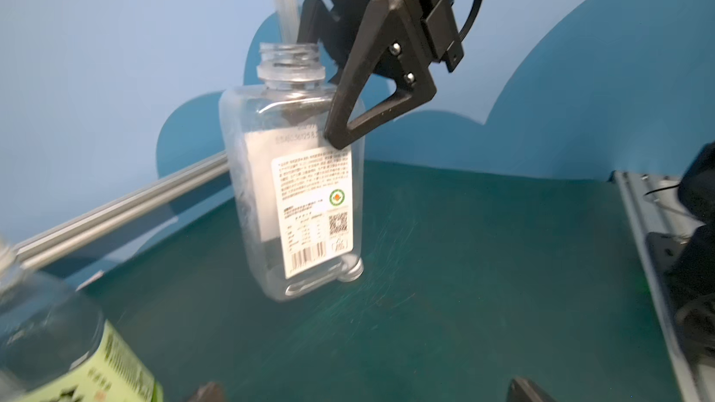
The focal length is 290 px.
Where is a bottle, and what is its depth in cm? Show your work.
Location: (296, 180)
Edge pixels: (275, 43), (321, 285)
Apparent size = √((321 - 275)² + (285 - 43)²) = 246 px
Actual size ≈ 15.8 cm
Distance = focal length × actual size / apparent size = 290 × 15.8 / 246 = 18.6 cm
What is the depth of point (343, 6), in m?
0.188
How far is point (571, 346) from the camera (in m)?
0.288
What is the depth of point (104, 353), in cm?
19.2
